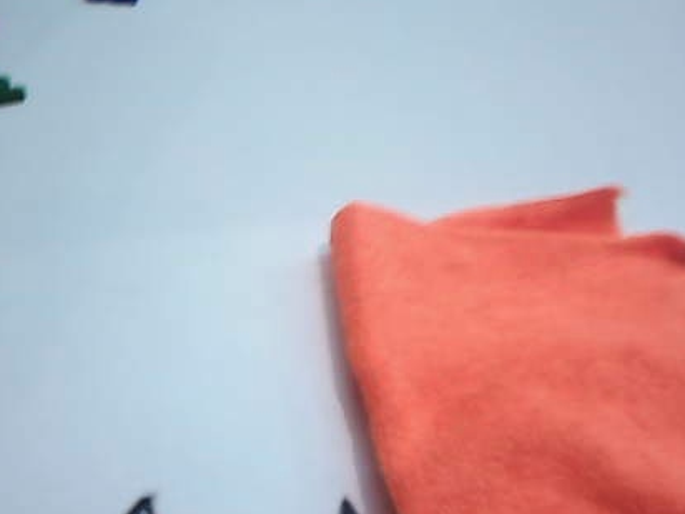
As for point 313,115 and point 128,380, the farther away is point 313,115.
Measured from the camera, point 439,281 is 28.6cm away.
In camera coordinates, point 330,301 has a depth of 29.1cm.
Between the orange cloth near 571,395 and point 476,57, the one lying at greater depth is point 476,57.
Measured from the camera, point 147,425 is 24.1cm away.
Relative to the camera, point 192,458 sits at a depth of 23.3cm.
